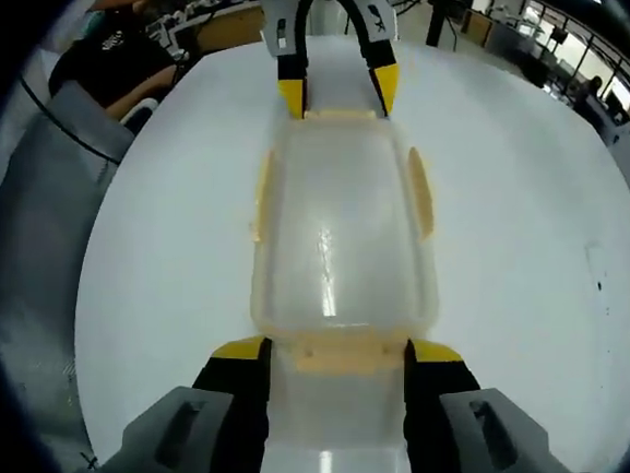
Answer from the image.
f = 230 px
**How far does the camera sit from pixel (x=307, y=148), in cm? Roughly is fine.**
I'd estimate 18 cm.

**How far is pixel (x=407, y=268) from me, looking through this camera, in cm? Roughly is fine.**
Close to 14 cm.

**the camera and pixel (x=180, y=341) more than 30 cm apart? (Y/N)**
N

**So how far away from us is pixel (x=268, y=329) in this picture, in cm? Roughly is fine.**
Close to 13 cm.

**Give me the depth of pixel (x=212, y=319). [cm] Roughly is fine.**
Approximately 13 cm.

